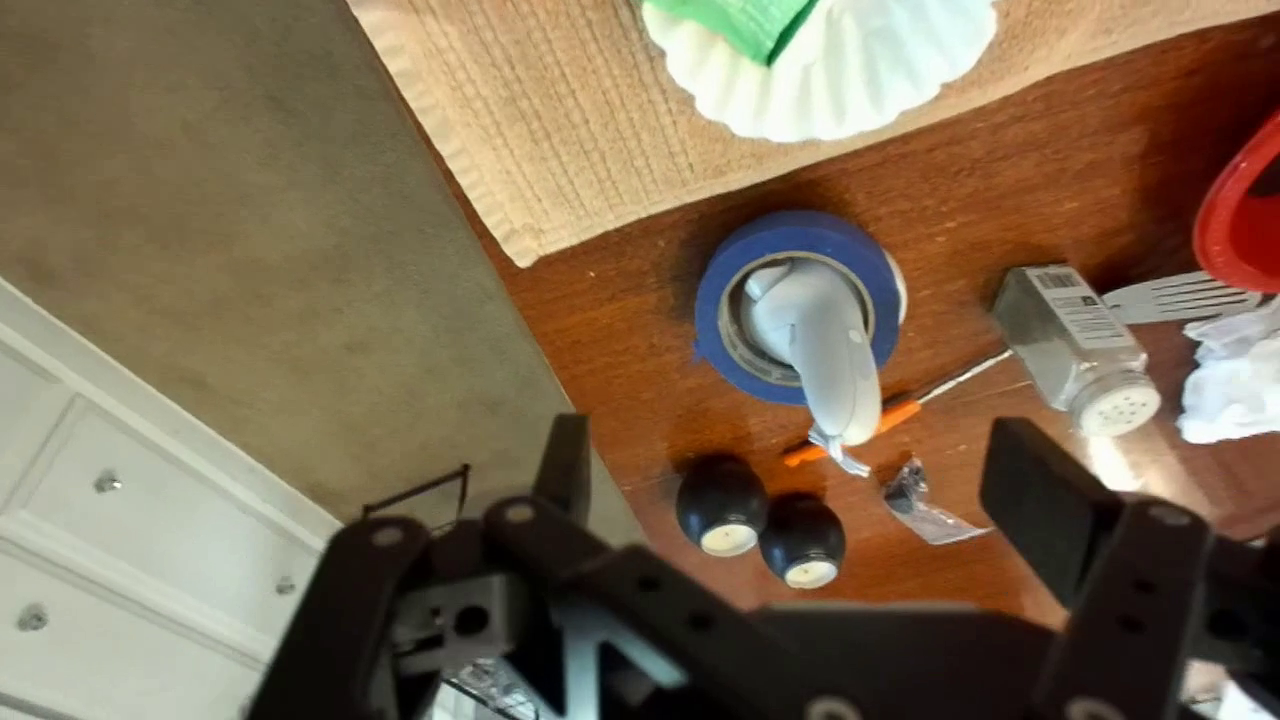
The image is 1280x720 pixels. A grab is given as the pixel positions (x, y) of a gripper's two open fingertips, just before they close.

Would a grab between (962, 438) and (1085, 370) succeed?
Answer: No

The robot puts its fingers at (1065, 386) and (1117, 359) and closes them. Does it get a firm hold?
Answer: No

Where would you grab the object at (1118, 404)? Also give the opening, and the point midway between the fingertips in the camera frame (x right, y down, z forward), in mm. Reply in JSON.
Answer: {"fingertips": [[1028, 408], [1159, 334]], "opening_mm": 74, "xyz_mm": [246, 6, 405]}

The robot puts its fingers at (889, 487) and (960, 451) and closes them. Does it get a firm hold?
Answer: No

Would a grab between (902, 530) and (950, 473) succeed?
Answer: Yes

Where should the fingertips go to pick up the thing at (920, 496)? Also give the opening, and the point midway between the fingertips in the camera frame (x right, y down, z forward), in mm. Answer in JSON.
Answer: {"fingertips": [[882, 515], [951, 482]], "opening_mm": 60, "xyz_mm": [218, 110, 592]}

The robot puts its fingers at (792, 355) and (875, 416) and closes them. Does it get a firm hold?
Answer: Yes

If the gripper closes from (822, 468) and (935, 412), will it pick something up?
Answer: No

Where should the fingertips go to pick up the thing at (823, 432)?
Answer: [[779, 425], [898, 361]]

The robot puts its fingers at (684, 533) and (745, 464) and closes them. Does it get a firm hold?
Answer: Yes

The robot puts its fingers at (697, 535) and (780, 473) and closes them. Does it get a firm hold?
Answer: Yes

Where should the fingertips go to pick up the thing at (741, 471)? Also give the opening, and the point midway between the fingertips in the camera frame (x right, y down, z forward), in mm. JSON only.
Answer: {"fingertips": [[662, 513], [780, 486]], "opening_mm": 88, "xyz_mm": [55, 100, 533]}

